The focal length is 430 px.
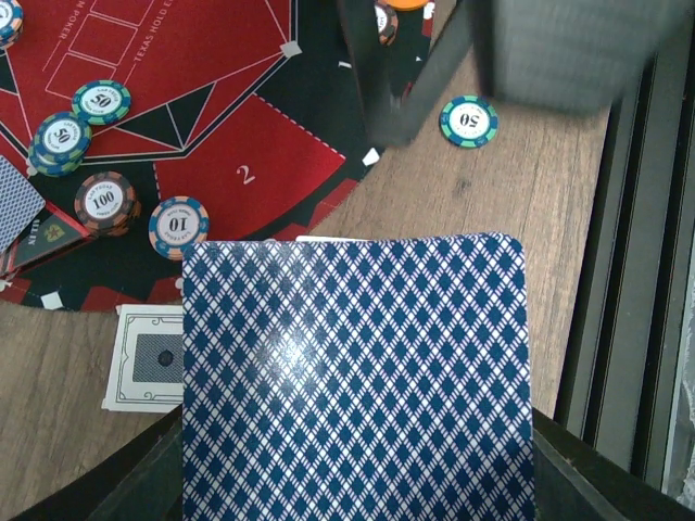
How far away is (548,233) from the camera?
282 millimetres

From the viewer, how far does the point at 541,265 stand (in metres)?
0.278

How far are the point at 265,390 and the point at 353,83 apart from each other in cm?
28.3

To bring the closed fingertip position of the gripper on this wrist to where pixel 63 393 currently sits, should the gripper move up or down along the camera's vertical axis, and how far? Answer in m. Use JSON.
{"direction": "down", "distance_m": 0.050}

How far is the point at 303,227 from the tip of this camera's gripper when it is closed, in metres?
0.205

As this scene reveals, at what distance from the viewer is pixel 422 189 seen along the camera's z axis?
0.958 feet

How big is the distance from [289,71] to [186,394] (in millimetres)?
294

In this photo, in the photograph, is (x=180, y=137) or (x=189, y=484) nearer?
(x=189, y=484)

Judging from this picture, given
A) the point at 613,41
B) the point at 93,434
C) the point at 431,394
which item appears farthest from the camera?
the point at 93,434

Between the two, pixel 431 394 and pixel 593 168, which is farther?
pixel 593 168

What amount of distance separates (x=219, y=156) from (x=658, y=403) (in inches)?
12.86

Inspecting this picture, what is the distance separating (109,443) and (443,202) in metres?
0.268

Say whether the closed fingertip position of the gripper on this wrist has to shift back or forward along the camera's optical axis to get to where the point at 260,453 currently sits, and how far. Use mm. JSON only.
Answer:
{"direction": "back", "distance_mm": 22}

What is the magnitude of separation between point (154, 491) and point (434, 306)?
5.3 cm

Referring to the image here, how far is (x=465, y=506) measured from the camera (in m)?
0.068

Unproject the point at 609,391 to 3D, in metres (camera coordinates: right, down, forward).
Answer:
(0.159, 0.078, 0.259)

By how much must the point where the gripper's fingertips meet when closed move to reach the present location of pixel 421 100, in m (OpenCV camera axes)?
(0.022, -0.088, 0.042)

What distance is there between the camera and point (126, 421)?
0.270 m

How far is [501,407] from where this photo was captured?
0.070 meters

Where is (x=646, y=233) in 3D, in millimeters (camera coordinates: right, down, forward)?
(194, -20, 277)

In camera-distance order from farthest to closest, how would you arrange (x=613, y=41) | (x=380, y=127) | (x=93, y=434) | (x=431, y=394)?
(x=93, y=434)
(x=380, y=127)
(x=431, y=394)
(x=613, y=41)

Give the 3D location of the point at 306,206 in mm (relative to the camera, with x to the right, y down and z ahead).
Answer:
(-31, -39, 291)

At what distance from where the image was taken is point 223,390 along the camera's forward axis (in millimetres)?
72

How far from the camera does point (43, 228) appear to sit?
29.3 centimetres

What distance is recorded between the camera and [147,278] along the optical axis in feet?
0.940

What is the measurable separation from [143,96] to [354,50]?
0.822 feet
